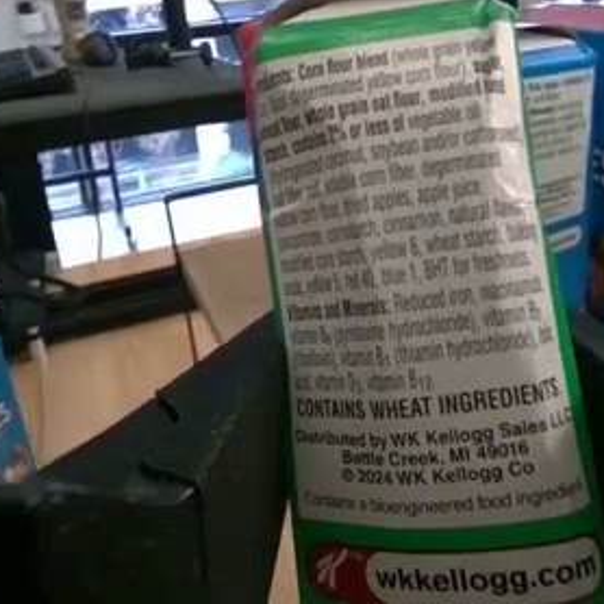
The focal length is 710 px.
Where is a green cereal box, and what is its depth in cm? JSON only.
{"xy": [444, 481], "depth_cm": 7.9}
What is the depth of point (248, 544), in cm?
7.6
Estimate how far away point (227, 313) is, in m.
0.324
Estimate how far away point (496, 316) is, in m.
0.079
